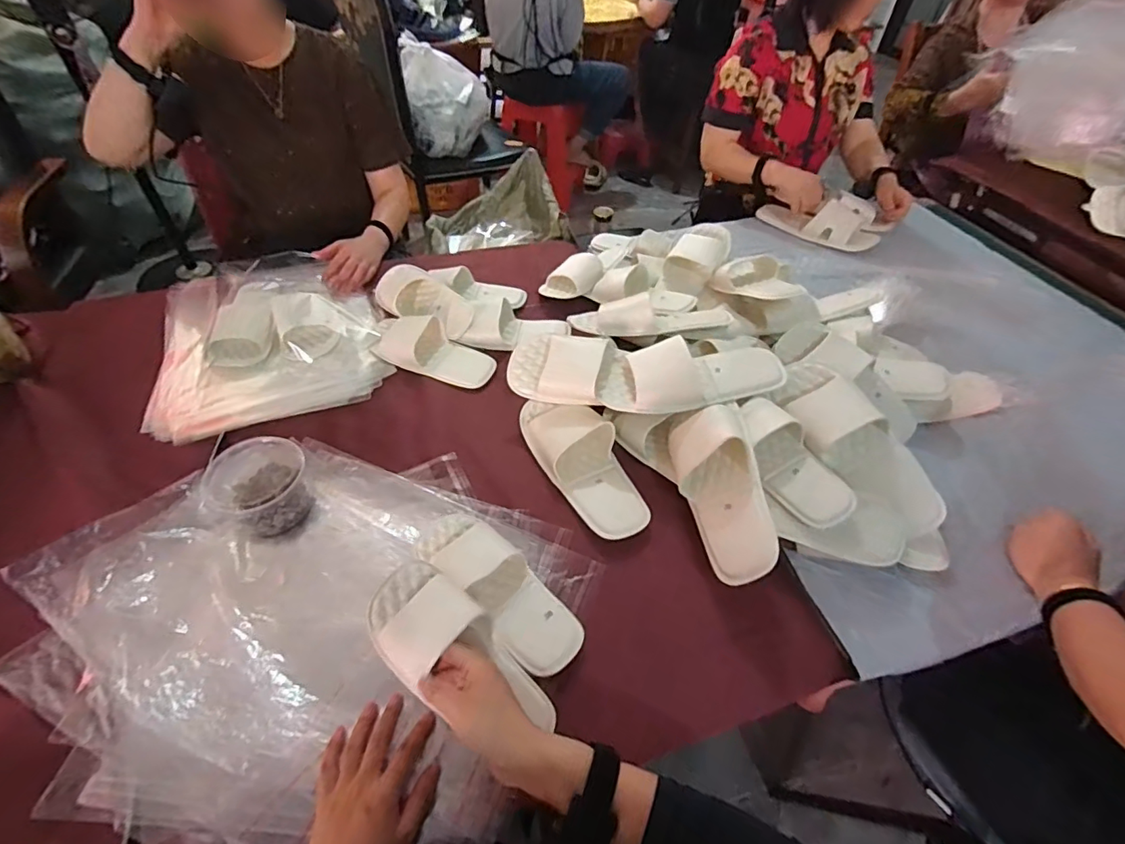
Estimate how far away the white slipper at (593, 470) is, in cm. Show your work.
Opposite edges: (533, 401), (617, 540)
Real span across the view ≈ 23.4 cm
Span in the image = √((617 − 533)² + (540 − 401)²) = 162 px
Focal length ≈ 510 px
Depth = focal length × real span ÷ span in the image = 510 × 23.4 ÷ 162 = 73.7 cm
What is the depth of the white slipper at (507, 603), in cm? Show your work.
Opposite edges: (437, 521), (569, 663)
Real span across the view ≈ 22.7 cm
Span in the image = √((569 − 437)² + (663 − 521)²) = 194 px
Depth = focal length × real span ÷ span in the image = 510 × 22.7 ÷ 194 = 59.7 cm
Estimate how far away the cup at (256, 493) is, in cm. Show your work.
Opposite edges: (200, 495), (313, 495)
Real span across the view ≈ 14.6 cm
Span in the image = 313 − 200 = 113 px
Depth = focal length × real span ÷ span in the image = 510 × 14.6 ÷ 113 = 65.9 cm
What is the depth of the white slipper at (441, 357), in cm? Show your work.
Opposite edges: (380, 329), (496, 368)
Real span across the view ≈ 21.2 cm
Span in the image = √((496 − 380)² + (368 − 329)²) = 122 px
Depth = focal length × real span ÷ span in the image = 510 × 21.2 ÷ 122 = 88.6 cm
